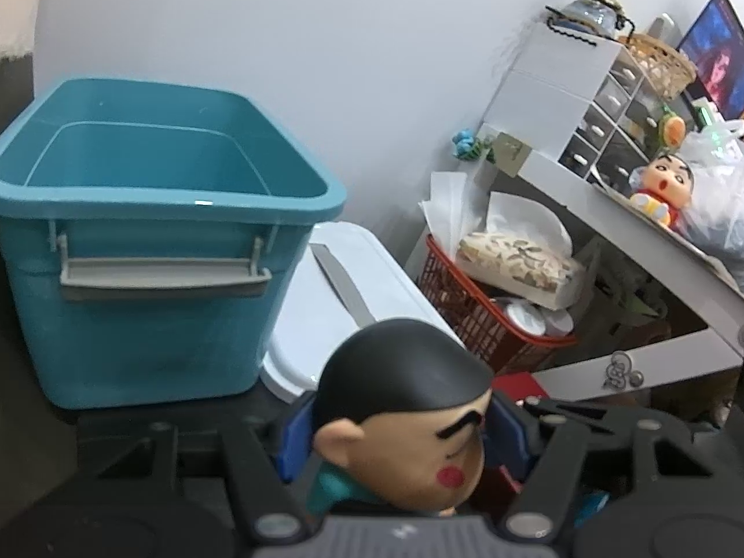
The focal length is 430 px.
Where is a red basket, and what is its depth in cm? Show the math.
Position in the image: (457, 298)
Edges: (420, 274), (543, 361)
Size in pixels = √((543 − 420)² + (361 − 274)²) = 151 px
True size ≈ 19.4 cm
Distance = focal length × true size / size in pixels = 430 × 19.4 / 151 = 55.2 cm
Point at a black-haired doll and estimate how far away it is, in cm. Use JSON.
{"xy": [402, 397], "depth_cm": 11.7}
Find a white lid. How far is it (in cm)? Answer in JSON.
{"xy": [312, 324], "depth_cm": 33.9}
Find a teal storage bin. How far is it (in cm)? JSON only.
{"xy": [158, 214], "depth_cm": 15.0}
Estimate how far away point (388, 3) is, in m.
0.42
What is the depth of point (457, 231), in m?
0.53
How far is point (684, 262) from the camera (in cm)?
33.9
